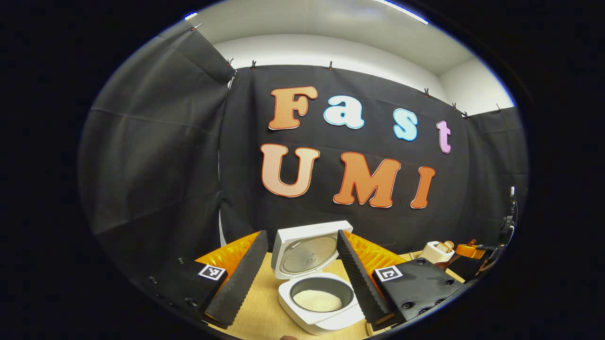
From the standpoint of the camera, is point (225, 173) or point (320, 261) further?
point (225, 173)

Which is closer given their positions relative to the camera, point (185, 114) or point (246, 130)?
point (185, 114)

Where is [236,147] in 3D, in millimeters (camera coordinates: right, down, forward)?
(-374, -155, 800)

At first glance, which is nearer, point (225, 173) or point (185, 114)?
point (185, 114)

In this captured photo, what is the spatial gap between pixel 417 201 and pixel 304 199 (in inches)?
28.19

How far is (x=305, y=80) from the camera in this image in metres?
0.780

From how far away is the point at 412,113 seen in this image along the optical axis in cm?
73.3

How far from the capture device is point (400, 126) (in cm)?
74.1

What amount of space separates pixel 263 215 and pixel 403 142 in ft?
3.159

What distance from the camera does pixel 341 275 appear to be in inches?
21.82

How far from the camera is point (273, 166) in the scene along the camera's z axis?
0.790m

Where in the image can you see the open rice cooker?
(317, 302)

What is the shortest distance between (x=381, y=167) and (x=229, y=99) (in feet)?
3.368

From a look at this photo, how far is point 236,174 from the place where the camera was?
0.808 meters

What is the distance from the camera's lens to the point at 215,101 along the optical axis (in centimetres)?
69.4

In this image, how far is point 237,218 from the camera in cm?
82.8

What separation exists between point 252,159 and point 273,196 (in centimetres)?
26.1

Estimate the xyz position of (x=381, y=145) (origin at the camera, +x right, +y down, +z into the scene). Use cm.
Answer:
(44.2, -16.2, 74.9)
